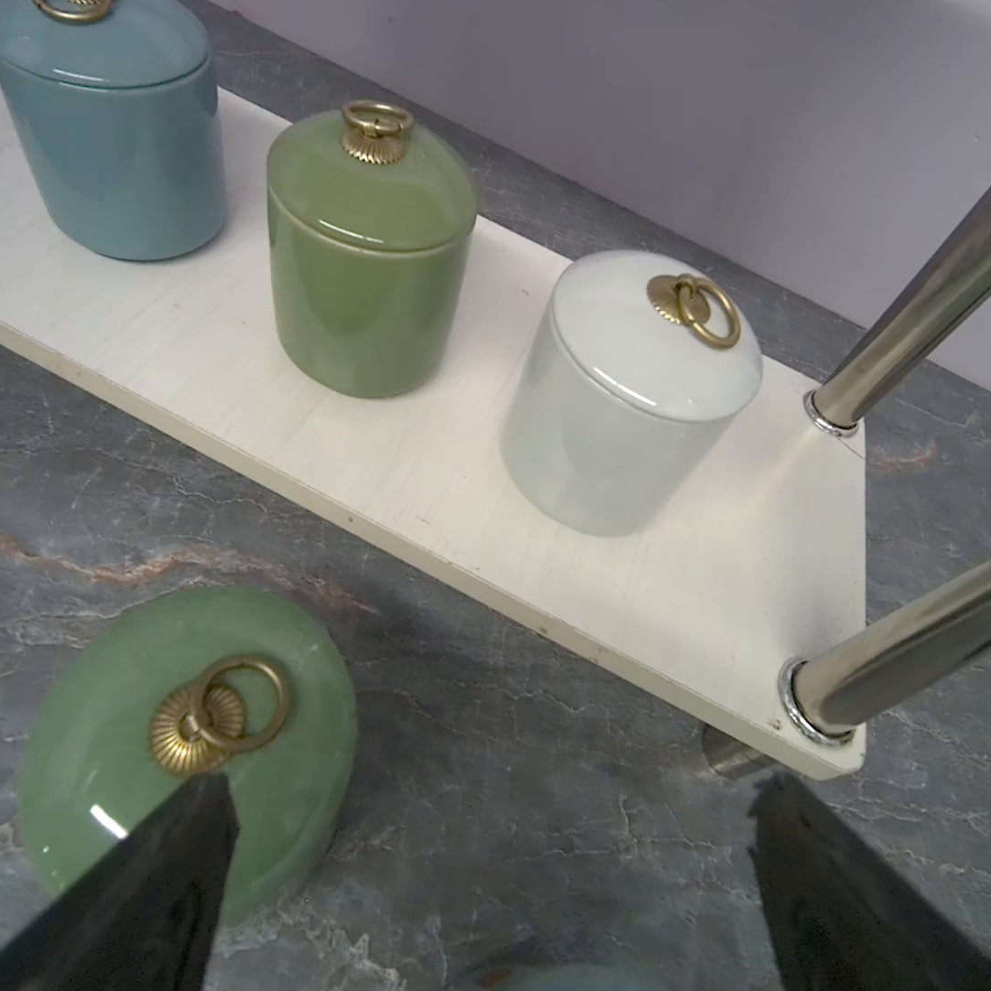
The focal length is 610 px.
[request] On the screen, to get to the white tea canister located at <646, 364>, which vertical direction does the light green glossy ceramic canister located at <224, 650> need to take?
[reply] up
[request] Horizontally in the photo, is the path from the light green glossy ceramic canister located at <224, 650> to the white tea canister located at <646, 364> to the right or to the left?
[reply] right
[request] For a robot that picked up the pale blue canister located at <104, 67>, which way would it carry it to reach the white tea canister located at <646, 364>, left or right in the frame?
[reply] right
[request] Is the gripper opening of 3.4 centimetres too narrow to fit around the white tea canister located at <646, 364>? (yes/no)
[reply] yes
